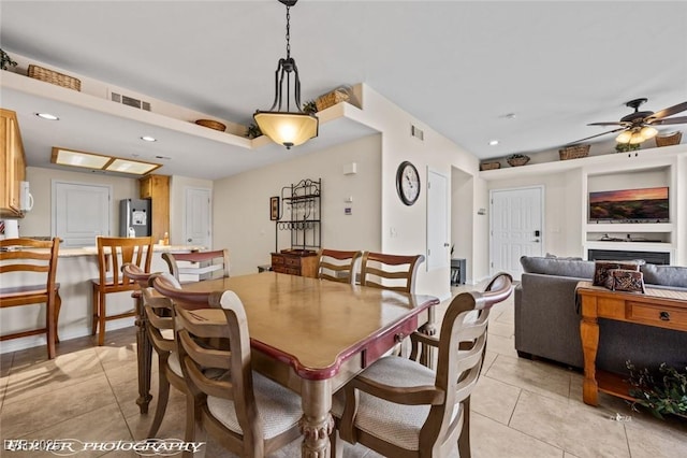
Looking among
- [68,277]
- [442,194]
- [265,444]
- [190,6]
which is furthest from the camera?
[442,194]

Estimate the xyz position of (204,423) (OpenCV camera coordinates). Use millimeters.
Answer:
(-566, 788, 1134)

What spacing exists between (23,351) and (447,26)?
15.9 ft

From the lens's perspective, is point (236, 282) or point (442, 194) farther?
point (442, 194)

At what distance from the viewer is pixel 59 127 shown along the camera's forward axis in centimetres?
309

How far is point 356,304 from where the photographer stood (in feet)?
5.04

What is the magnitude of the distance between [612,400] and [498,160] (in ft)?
18.5

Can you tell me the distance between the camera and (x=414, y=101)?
357cm

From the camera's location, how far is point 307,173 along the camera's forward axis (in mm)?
4281

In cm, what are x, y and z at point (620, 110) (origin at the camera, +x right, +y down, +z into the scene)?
(378, -161, 379)

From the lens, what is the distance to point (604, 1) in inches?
79.3

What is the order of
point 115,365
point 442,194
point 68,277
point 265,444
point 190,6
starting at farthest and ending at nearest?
1. point 442,194
2. point 68,277
3. point 115,365
4. point 190,6
5. point 265,444

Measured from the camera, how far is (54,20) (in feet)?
7.04

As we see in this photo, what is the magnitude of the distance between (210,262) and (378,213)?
3.70 m

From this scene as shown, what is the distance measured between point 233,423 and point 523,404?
1.91 metres

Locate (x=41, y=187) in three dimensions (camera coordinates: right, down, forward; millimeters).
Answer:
(-5452, -746, 5027)

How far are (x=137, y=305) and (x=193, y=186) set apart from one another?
4.85m

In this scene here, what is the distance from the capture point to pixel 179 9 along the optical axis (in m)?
2.04

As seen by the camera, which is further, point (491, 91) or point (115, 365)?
point (491, 91)

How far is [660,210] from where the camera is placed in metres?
4.86

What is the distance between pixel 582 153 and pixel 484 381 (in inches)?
210

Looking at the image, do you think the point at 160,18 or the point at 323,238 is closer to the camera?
the point at 160,18

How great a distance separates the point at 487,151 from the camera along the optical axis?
5906mm
